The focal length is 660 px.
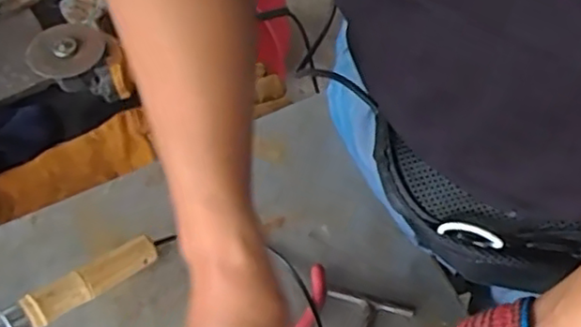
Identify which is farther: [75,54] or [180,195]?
[75,54]

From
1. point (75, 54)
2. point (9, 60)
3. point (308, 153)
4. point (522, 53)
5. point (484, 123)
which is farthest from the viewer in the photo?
point (9, 60)

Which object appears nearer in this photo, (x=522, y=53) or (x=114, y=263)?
(x=522, y=53)

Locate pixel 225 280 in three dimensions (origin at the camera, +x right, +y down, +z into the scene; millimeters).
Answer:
(-40, 74, 410)

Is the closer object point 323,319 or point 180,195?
point 180,195

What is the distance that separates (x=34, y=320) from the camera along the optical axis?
1.787ft

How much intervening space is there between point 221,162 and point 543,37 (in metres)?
0.21

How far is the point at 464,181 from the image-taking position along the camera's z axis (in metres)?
0.42

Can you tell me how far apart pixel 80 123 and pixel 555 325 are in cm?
72.9

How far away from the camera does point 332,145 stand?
665mm

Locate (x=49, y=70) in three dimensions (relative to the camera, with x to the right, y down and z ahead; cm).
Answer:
(-30.6, -11.5, 88.2)

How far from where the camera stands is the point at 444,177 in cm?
42.8

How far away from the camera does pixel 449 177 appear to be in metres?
0.42

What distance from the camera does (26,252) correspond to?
25.16 inches

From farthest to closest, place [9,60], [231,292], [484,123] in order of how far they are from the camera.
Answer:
[9,60]
[231,292]
[484,123]

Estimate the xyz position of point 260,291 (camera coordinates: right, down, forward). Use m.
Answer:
(-0.018, 0.083, 0.414)

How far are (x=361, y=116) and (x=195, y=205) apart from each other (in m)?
0.19

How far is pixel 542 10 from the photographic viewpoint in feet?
0.87

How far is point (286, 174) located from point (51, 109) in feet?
1.40

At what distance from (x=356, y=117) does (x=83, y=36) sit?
1.594 feet

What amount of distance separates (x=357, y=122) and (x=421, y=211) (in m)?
0.14

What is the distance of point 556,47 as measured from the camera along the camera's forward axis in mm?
274

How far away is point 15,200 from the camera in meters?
0.86
